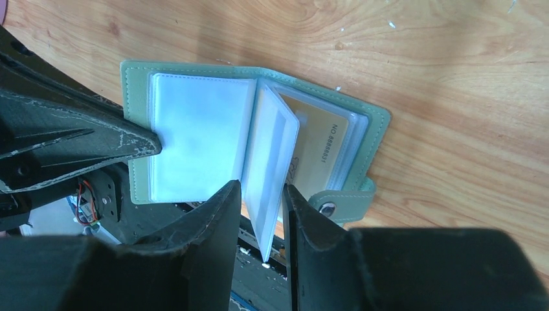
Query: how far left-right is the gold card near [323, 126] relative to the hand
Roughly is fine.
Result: 3 cm to the right
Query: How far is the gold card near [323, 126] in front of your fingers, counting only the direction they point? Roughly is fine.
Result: around 3 cm
